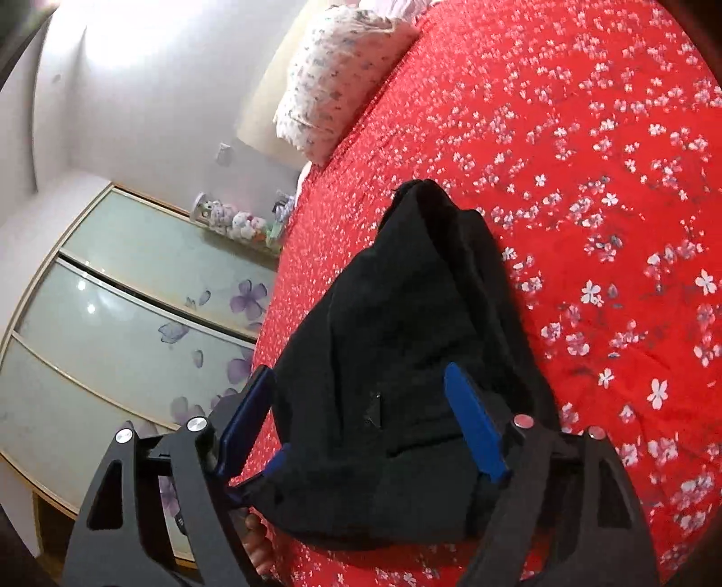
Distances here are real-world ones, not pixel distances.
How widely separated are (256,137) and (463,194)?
185.5 centimetres

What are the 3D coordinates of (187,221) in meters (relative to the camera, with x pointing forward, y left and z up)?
(2.088, 1.562, 0.630)

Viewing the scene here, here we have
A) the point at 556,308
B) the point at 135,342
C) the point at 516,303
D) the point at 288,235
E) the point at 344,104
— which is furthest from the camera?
the point at 135,342

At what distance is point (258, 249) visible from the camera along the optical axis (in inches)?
86.90

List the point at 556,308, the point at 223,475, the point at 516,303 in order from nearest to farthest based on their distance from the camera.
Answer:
the point at 223,475, the point at 556,308, the point at 516,303

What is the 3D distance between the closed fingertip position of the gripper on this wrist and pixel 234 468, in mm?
77

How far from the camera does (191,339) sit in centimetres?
162.7

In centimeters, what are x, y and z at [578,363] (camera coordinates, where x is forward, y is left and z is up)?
(9.1, -9.4, -3.1)

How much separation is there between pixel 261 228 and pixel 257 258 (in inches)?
12.44

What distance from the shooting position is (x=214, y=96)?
1368 mm

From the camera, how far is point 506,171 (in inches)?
6.95

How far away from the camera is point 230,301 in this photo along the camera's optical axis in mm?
1953

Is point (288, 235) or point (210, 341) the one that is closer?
point (288, 235)

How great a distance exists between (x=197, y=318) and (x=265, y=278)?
70.0cm

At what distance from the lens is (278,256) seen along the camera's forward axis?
7.404 ft

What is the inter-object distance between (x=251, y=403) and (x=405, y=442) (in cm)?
11.1

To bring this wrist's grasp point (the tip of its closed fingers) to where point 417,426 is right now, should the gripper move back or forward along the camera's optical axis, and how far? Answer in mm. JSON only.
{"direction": "forward", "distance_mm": 26}

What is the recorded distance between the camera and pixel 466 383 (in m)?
0.095

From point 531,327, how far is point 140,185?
9.498 feet

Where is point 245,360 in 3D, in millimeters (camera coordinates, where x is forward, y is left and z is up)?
(1792, 813, -473)

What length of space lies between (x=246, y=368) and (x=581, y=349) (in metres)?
1.955

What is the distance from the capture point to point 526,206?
151mm

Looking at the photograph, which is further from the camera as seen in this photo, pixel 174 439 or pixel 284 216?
pixel 284 216

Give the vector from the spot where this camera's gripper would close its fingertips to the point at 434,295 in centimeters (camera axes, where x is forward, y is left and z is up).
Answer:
(3.4, -4.2, 3.5)

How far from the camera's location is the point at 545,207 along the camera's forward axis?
13.6 cm

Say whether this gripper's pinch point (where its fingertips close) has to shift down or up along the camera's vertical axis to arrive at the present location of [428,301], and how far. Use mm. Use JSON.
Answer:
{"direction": "up", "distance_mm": 31}

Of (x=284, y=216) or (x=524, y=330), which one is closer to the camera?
(x=524, y=330)
